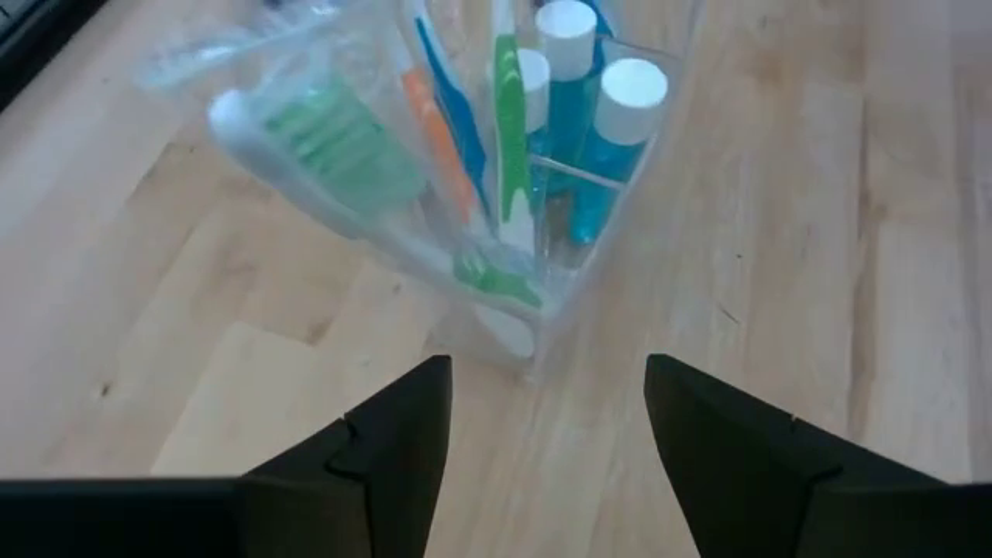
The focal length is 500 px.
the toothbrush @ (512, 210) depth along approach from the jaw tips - 3.3 in
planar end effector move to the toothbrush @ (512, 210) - left 0.2 in, up 0.7 in
